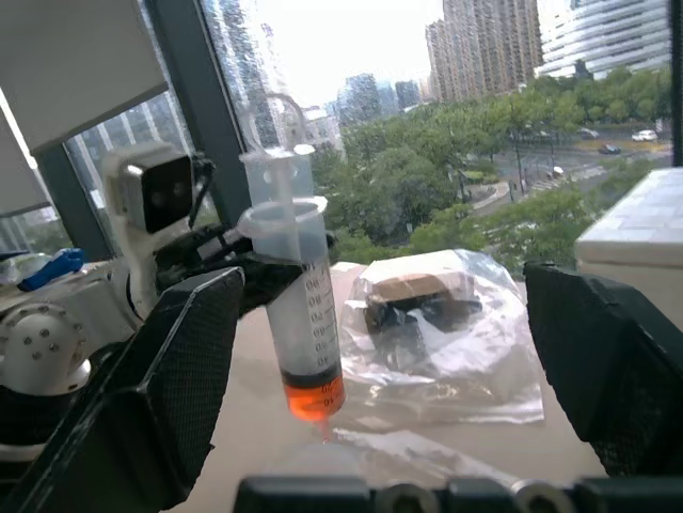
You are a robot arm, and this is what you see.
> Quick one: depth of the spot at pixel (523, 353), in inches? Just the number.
16.4
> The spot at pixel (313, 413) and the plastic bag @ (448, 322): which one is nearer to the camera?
spot at pixel (313, 413)
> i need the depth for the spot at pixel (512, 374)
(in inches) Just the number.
16.0
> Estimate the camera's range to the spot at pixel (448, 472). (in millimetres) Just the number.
342
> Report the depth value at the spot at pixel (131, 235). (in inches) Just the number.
9.4
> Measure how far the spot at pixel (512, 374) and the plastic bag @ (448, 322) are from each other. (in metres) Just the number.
0.098
